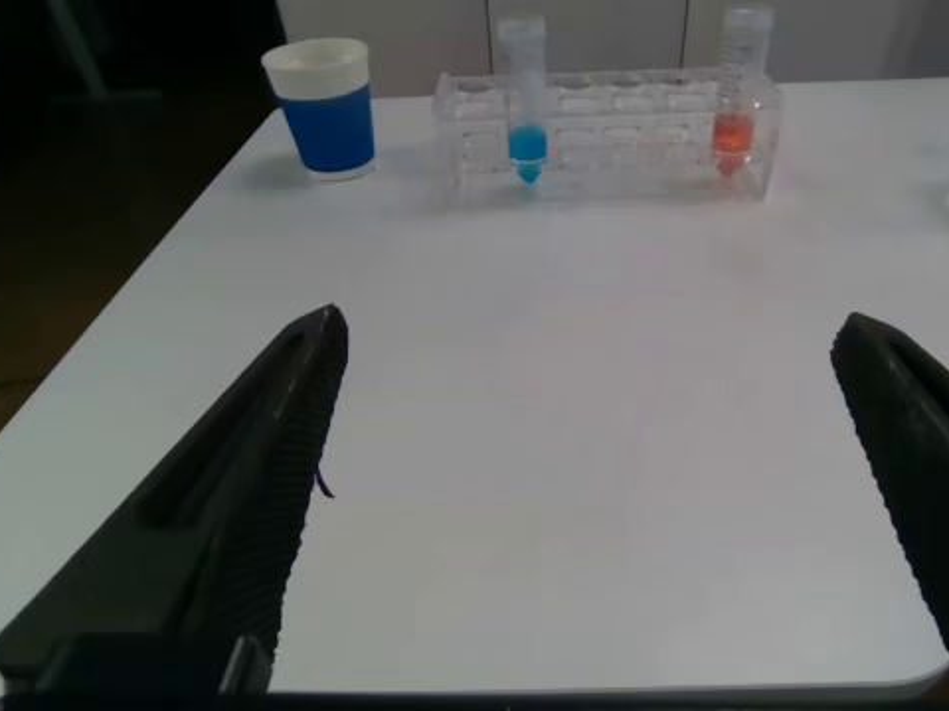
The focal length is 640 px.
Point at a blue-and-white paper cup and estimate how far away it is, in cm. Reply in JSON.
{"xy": [315, 68], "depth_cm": 44.9}
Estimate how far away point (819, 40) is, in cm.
111.1
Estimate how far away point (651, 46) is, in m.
1.300
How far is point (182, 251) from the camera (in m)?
0.443
